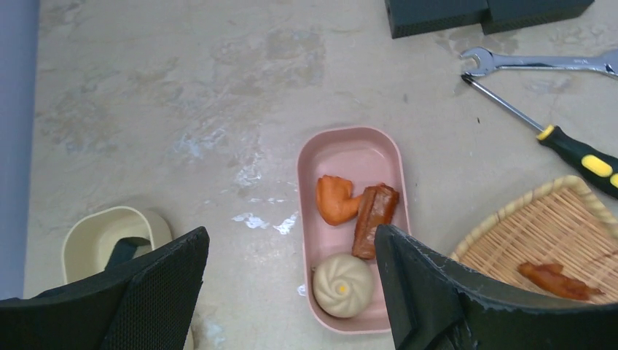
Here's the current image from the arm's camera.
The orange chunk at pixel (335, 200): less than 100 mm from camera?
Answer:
No.
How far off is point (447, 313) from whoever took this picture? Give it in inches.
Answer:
Its depth is about 3 in.
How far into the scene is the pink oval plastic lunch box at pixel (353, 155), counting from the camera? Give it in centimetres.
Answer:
Approximately 34 cm.
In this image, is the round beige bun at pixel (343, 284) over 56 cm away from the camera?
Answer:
No.
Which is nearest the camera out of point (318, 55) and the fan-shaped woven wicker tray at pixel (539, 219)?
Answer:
Closer: the fan-shaped woven wicker tray at pixel (539, 219)
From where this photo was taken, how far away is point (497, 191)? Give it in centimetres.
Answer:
Point (497, 191) sits about 32 cm away.
